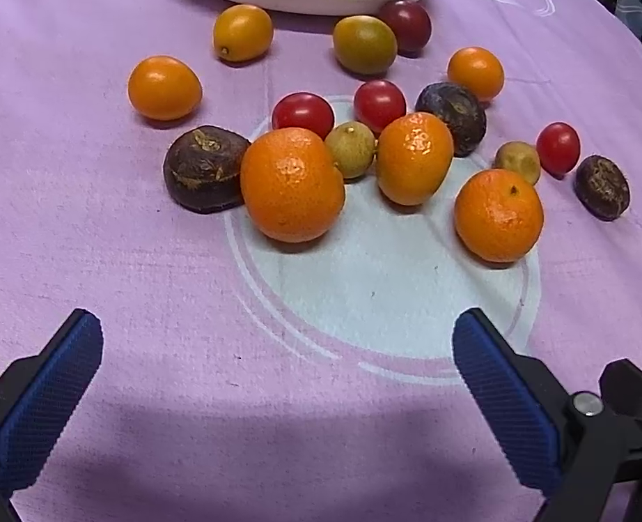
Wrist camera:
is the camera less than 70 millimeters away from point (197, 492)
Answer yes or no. No.
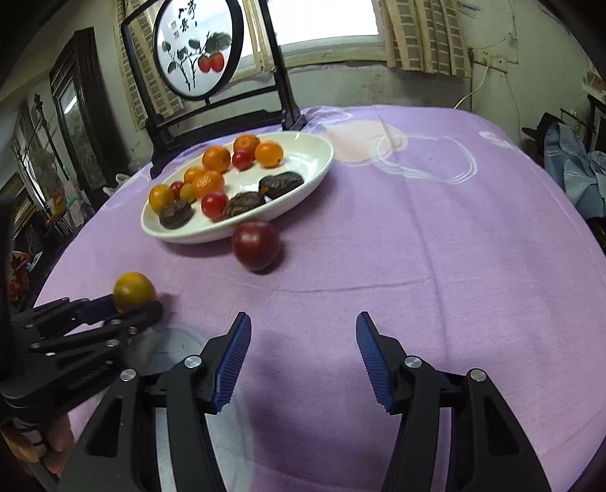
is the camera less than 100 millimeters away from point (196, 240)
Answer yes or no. No.
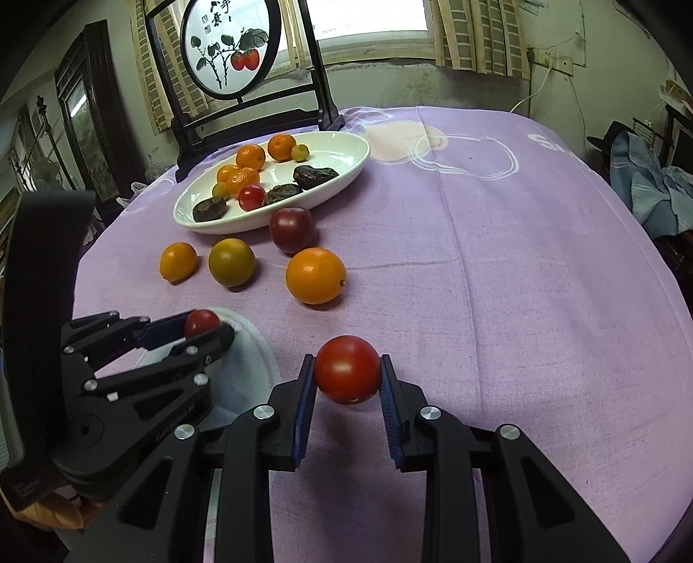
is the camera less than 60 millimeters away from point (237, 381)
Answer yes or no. No.
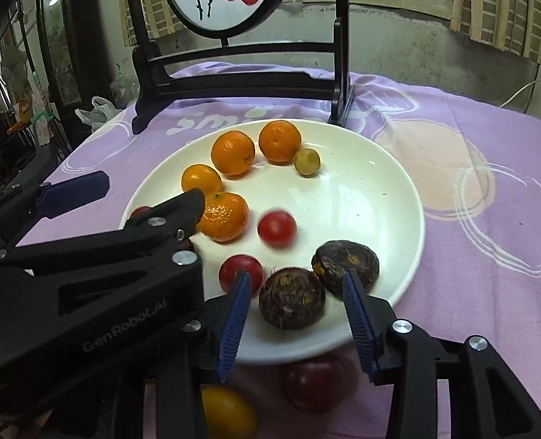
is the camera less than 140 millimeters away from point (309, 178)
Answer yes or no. No.
